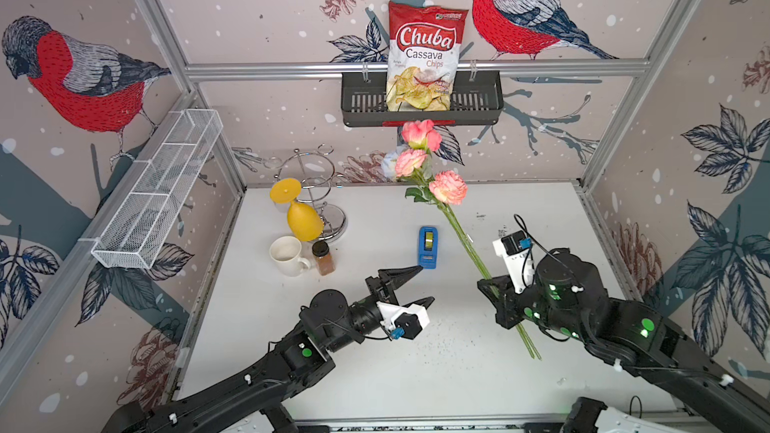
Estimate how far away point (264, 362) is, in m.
0.544
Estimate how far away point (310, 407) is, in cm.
80.8
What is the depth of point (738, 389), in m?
0.421
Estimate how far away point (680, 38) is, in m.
0.870
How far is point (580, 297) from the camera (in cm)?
46.8
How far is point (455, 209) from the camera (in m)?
0.714
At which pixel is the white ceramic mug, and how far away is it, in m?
(286, 251), 0.991 m
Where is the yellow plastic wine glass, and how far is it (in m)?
(304, 222), 0.921 m
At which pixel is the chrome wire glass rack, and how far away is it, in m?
(313, 167), 1.225 m
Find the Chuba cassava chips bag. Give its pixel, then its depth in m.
(422, 63), 0.863 m
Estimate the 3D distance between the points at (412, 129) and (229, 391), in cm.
56.5
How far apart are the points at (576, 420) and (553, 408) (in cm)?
15.5
